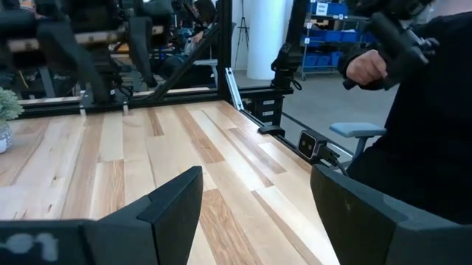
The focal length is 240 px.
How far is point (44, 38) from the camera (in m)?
0.240
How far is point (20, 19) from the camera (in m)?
0.231
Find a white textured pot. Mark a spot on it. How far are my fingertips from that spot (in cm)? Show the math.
Where the fingertips would meet: at (260, 176), depth ≈ 11.0 cm
White textured pot: at (5, 131), depth ≈ 43.6 cm
Forward = object depth - fingertip depth = 43.6 - 11.0 = 32.6 cm
Right of the fingertips ≈ -43.8 cm
Down from the fingertips ≈ -2.6 cm
Distance = √(forward² + right² + down²) = √(32.6² + (-43.8)² + (-2.6)²) = 54.7 cm
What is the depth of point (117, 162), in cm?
43.5
